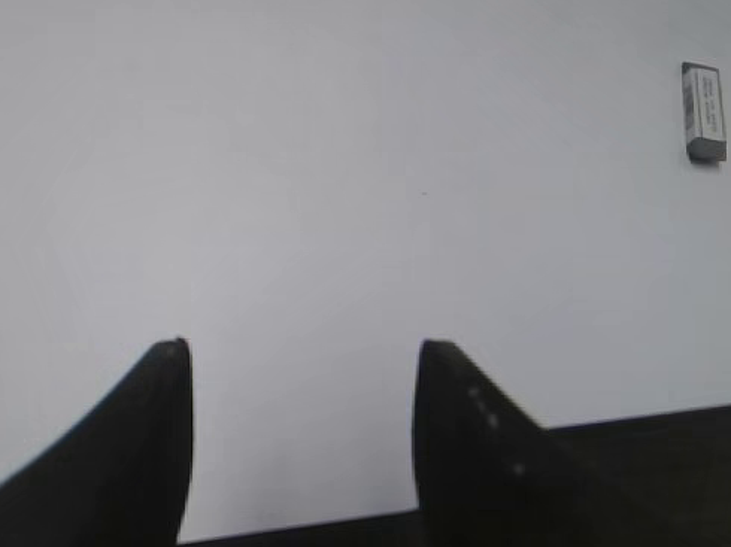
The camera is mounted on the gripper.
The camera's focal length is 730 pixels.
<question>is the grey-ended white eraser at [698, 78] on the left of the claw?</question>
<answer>no</answer>
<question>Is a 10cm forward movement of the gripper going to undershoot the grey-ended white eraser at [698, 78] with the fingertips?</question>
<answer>yes</answer>
